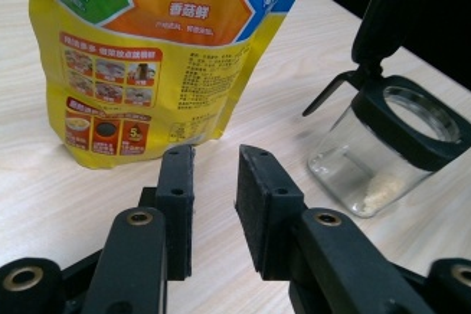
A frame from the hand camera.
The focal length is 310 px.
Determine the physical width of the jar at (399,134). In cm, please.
Around 7.1 centimeters.

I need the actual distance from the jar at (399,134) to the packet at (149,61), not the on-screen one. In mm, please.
Around 165 millimeters.

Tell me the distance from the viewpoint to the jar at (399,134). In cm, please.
Around 20.1 centimeters.

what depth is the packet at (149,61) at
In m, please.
Around 0.161 meters.

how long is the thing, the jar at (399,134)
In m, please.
Around 0.103 meters.

